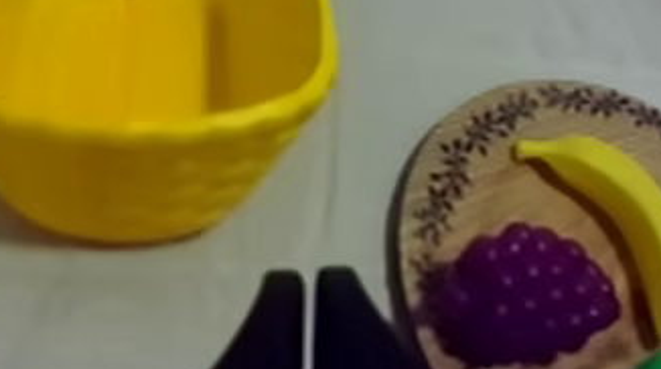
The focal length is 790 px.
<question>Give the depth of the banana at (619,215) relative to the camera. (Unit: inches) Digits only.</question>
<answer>18.8</answer>
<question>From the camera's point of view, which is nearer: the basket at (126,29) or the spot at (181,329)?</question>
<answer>spot at (181,329)</answer>
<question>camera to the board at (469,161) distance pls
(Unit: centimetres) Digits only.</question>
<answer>48.4</answer>
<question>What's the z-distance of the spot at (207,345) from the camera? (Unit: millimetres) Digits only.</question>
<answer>380</answer>
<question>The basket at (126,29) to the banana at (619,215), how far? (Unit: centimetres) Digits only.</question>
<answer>33.5</answer>
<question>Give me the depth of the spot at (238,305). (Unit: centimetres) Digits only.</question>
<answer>39.9</answer>
